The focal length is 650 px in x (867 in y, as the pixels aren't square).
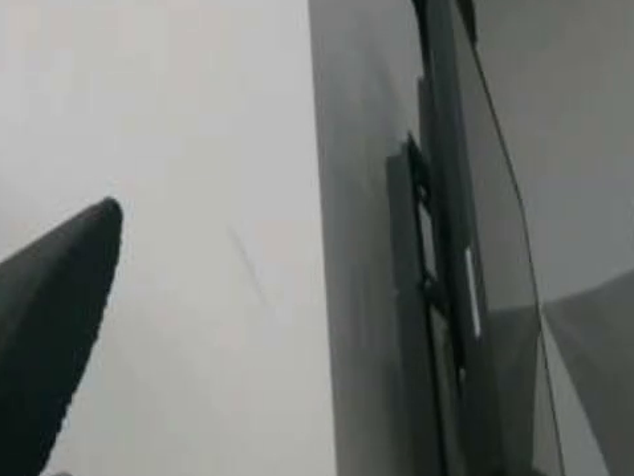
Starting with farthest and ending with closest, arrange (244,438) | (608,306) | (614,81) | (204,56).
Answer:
(614,81), (608,306), (204,56), (244,438)

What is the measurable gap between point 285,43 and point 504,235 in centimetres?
43.3

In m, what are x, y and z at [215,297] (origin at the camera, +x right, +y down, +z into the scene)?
(-0.148, 0.063, 0.963)

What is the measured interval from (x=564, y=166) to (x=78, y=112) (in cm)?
203.4

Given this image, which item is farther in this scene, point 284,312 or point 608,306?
point 608,306

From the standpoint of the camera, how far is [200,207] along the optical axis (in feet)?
3.283

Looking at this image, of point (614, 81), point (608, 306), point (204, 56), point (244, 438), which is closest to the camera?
point (244, 438)

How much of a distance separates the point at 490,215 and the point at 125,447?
23.12 inches

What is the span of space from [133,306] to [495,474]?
58.1 cm

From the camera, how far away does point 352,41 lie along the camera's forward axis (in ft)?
3.836

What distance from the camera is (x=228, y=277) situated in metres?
0.958

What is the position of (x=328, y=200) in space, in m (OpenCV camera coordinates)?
(0.017, -0.043, 0.945)

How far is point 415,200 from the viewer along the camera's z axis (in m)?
0.983

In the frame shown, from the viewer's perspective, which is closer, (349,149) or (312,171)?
(312,171)

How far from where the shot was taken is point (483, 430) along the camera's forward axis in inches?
28.37

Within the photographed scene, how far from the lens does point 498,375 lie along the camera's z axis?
0.741 meters

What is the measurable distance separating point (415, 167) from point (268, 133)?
0.235 m

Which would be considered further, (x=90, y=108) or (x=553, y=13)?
(x=553, y=13)

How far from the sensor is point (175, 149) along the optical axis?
104.1 cm

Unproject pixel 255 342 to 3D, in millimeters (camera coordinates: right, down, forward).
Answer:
(-86, 108, 922)

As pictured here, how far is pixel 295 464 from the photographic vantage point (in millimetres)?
865

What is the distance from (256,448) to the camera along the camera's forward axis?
892 mm

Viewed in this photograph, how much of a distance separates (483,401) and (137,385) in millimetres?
527
